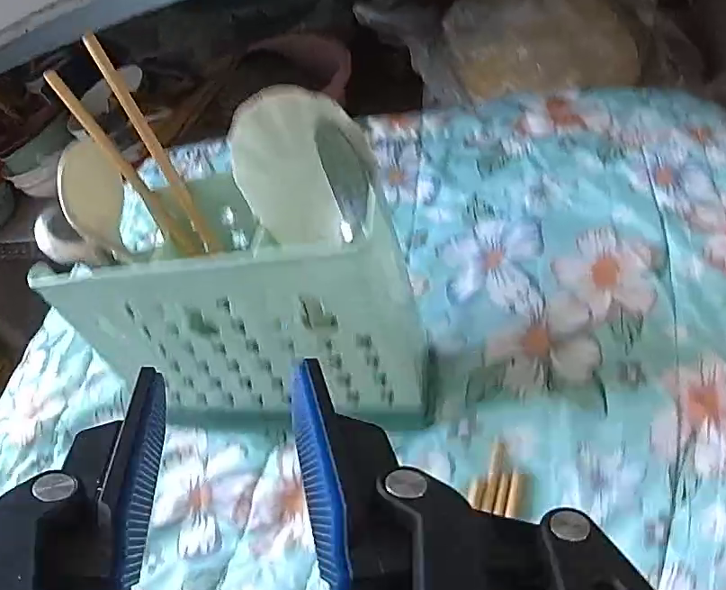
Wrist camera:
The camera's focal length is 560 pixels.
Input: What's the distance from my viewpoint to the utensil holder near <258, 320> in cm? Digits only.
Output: 24.3
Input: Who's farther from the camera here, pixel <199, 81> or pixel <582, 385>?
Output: pixel <199, 81>
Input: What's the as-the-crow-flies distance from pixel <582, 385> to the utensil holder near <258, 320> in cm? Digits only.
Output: 17.2
